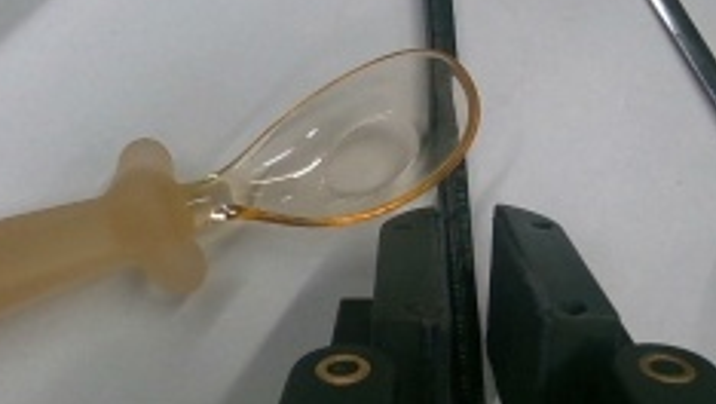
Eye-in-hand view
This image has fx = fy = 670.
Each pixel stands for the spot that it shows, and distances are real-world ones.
Going straight from the point at (62, 194) to the point at (353, 301) covers 59 mm.
Ranking the point at (185, 307) and the point at (353, 301) by depth, the farther comes out as the point at (185, 307).
The distance from the camera to the point at (561, 68) is 134 mm.
Measured from the camera, the point at (87, 362) is 106 mm away.
